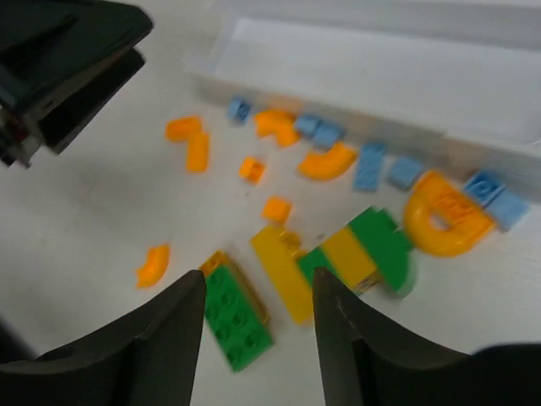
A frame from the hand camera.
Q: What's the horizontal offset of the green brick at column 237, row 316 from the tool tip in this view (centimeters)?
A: 1.7 cm left.
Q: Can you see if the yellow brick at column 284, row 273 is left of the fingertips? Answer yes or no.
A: No.
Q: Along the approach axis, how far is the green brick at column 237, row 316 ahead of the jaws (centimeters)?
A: Approx. 3.8 cm.
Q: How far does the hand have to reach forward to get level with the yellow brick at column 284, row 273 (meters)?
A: Approx. 0.053 m.
